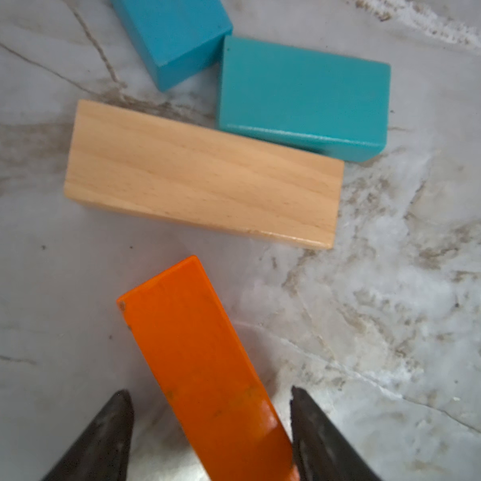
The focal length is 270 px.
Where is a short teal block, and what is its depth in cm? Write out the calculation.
Location: (297, 97)
Edges: (220, 86), (388, 115)
Apparent size = √((388 − 220)² + (115 − 86)²) = 170 px
True size ≈ 5.9 cm
Distance from the camera = focal length × true size ÷ apparent size = 270 × 5.9 ÷ 170 = 9.4 cm
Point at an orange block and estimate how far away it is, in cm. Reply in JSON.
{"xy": [177, 319], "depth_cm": 8.0}
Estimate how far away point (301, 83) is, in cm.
9.2
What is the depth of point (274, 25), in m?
0.104
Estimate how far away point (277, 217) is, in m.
0.089
